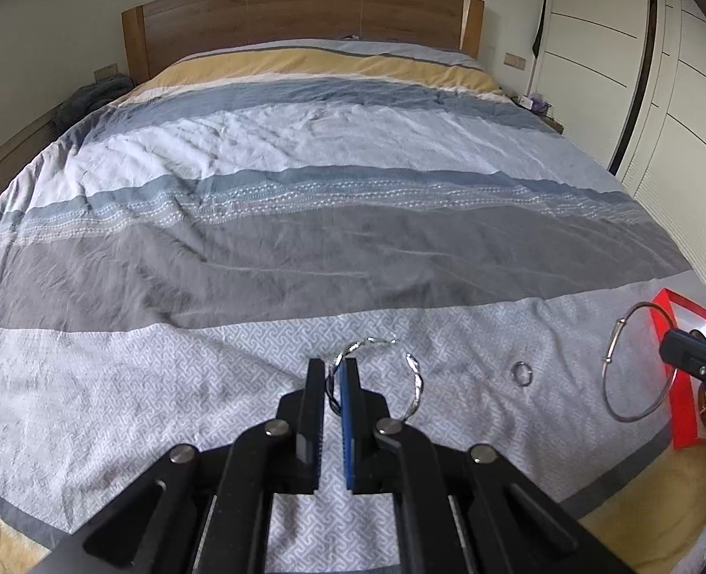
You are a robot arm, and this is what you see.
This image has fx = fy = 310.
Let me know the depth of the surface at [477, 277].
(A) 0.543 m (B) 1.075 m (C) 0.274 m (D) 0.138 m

C

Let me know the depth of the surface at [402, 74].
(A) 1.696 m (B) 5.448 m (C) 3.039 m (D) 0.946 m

D

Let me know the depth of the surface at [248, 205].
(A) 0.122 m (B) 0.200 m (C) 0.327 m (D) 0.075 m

C

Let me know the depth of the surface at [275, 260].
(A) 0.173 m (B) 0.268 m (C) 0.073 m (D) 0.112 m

B

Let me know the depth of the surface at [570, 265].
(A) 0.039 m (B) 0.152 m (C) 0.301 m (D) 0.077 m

C

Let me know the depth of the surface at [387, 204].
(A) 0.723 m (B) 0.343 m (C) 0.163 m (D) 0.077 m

B

